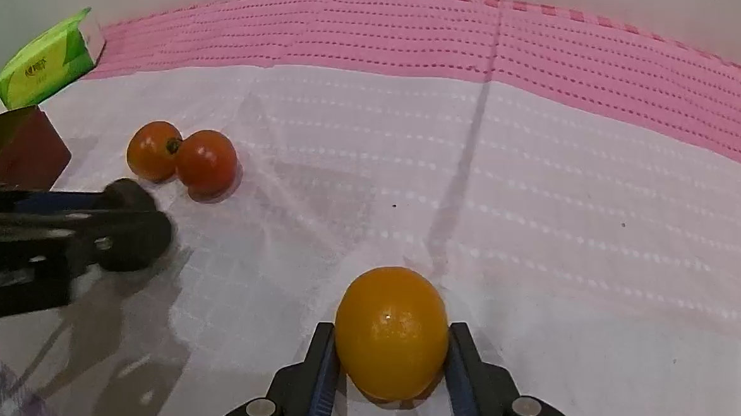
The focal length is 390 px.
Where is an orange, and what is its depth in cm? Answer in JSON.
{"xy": [392, 334], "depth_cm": 10.0}
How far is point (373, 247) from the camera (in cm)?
15.2
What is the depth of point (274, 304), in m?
0.139
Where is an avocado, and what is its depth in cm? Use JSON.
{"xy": [136, 226], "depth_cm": 12.4}
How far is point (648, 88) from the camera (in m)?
0.214
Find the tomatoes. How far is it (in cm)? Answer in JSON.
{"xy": [155, 160], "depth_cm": 17.2}
